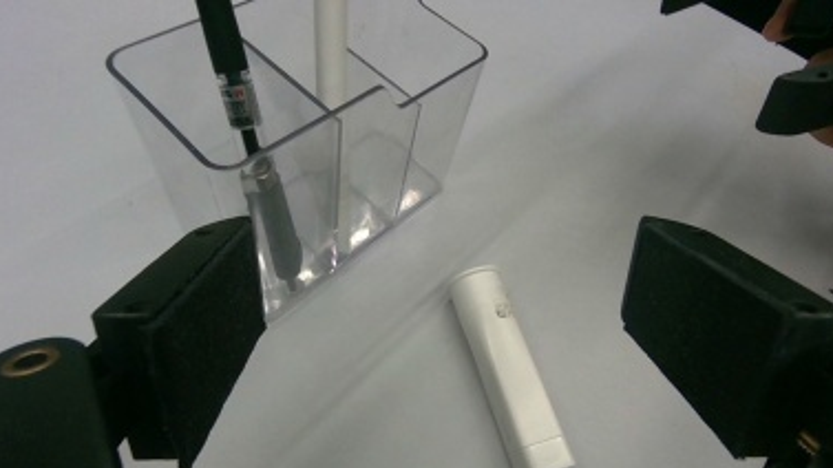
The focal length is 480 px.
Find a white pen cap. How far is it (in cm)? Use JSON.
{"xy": [511, 387], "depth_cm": 19.5}
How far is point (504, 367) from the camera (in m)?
0.199
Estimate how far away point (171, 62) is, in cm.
15.9
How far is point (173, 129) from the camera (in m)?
0.133
